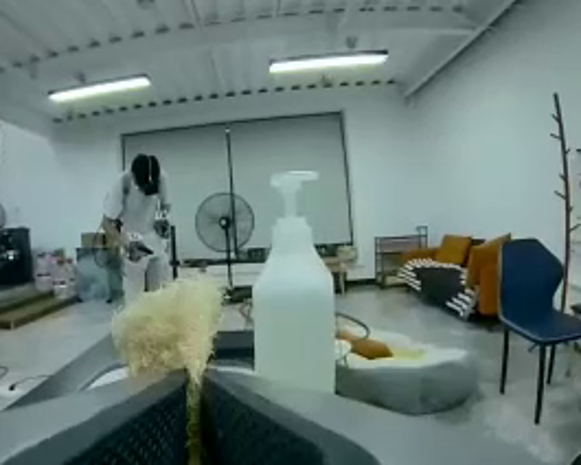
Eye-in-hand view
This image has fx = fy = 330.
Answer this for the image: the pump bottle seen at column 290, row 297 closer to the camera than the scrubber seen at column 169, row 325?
Nope.
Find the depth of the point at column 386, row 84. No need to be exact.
That's 15 feet.
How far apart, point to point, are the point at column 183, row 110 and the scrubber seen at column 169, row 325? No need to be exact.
roughly 16 feet
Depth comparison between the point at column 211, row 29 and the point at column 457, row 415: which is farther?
The point at column 211, row 29 is the more distant one.
